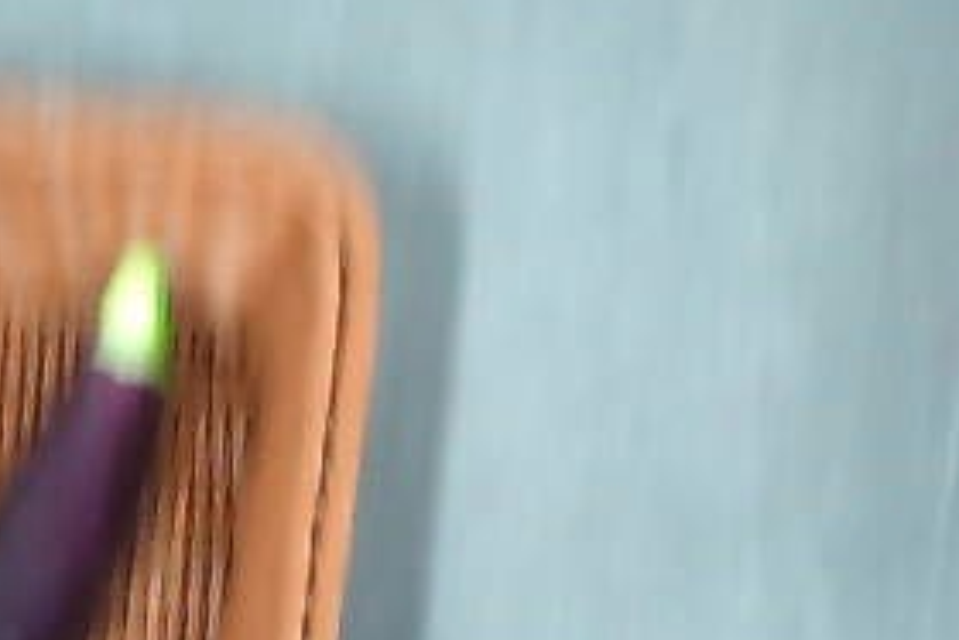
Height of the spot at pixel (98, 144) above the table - 7 cm
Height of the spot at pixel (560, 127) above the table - 0 cm
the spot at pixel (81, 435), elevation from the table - 5 cm
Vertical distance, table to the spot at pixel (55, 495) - 5 cm
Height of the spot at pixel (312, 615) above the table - 7 cm
